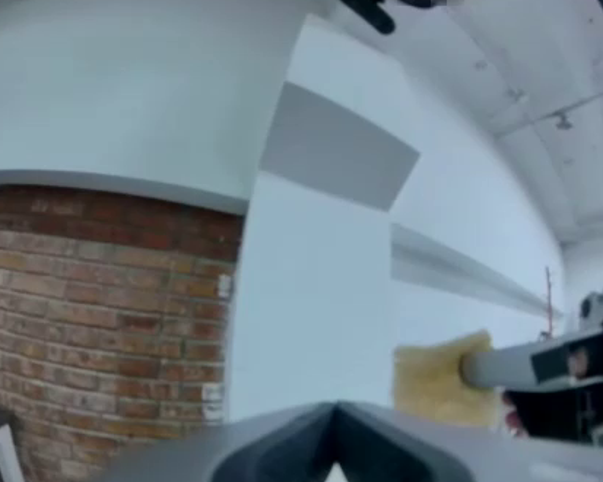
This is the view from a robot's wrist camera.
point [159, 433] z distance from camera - 40.3 cm
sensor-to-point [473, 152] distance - 133.1 cm
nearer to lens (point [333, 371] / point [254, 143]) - point [333, 371]
